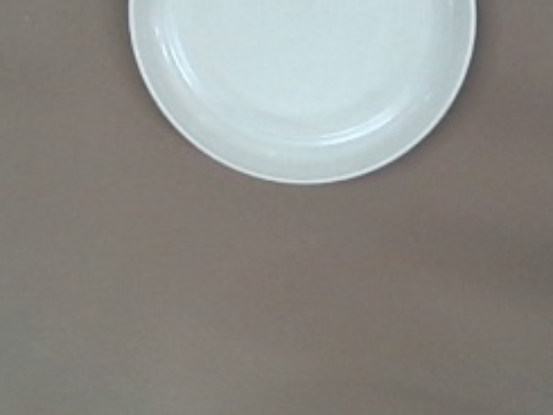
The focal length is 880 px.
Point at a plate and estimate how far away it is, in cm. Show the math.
Position in the image: (303, 3)
Edge pixels: (129, 12), (475, 12)
Size in pixels = 475 - 129 = 346 px
Physical size: about 19.7 cm
Depth = focal length * physical size / size in pixels = 880 * 19.7 / 346 = 50.1 cm
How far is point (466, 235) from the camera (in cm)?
56.0
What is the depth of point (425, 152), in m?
0.544
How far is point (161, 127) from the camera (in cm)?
55.2
